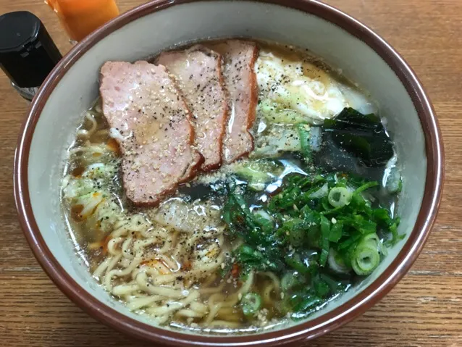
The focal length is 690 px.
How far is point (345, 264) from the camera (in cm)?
28.4
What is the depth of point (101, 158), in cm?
32.7
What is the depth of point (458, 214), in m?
0.317
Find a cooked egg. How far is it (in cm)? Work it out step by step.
Position in the image: (303, 88)
Endpoints: (255, 69), (371, 108)
Size in pixels = √((371 − 255)² + (108 − 69)²) = 122 px
Actual size ≈ 6.1 cm
Distance = focal length × actual size ÷ size in pixels = 690 × 6.1 ÷ 122 = 34.5 cm
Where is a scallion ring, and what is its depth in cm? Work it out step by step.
Position in the image: (365, 258)
Endpoints: (359, 274), (371, 243)
Size in pixels = √((371 − 359)² + (274 − 243)²) = 33 px
Actual size ≈ 1.4 cm
Distance = focal length × actual size ÷ size in pixels = 690 × 1.4 ÷ 33 = 29.3 cm
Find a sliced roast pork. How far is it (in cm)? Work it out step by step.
Position in the image: (148, 130)
Endpoints: (129, 63), (168, 193)
Size in pixels = √((168 − 129)² + (193 − 63)²) = 136 px
Actual size ≈ 6.5 cm
Distance = focal length × actual size ÷ size in pixels = 690 × 6.5 ÷ 136 = 33.0 cm
